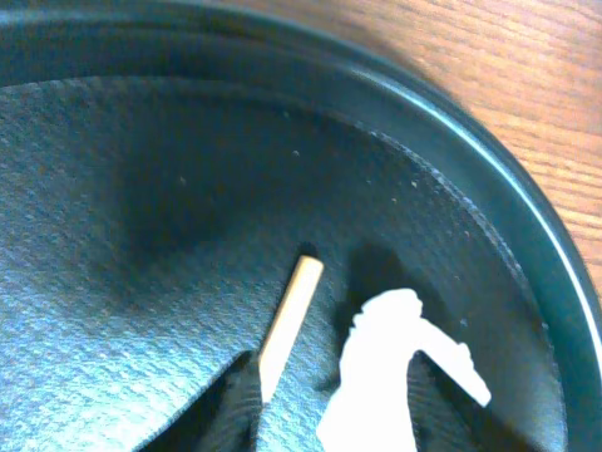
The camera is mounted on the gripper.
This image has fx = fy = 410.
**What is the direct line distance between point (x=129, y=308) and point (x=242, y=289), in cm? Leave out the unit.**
3.5

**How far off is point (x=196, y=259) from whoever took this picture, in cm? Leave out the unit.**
13.5

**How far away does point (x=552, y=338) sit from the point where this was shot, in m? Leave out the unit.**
0.182

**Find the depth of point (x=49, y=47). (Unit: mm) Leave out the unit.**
115

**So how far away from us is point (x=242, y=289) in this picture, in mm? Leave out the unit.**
140

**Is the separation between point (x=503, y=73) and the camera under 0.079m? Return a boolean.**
False

